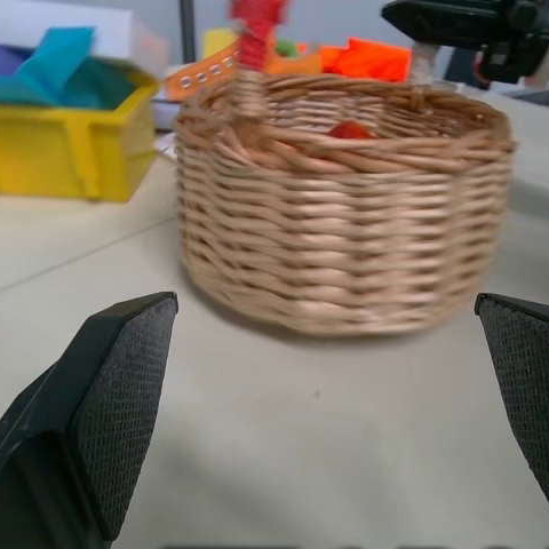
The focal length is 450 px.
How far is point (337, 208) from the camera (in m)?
0.20
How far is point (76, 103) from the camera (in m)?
0.35
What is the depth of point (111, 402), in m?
0.07
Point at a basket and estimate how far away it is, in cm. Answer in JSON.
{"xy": [318, 233], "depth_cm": 20.6}
